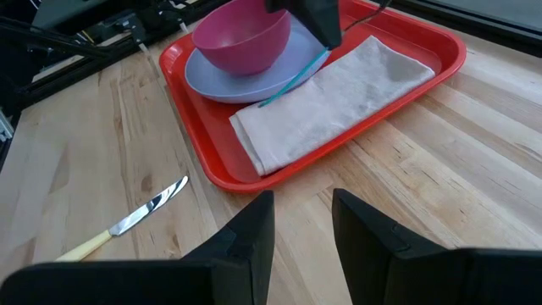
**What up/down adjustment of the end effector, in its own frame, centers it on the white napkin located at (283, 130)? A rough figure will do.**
The gripper should go 4 centimeters down.

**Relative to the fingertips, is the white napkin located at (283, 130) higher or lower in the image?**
The white napkin located at (283, 130) is higher in the image.

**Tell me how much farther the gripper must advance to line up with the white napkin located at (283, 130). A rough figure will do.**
Around 23 centimeters forward.

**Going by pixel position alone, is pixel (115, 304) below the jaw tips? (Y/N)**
Y.

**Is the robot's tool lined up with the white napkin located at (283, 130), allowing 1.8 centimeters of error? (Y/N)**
N

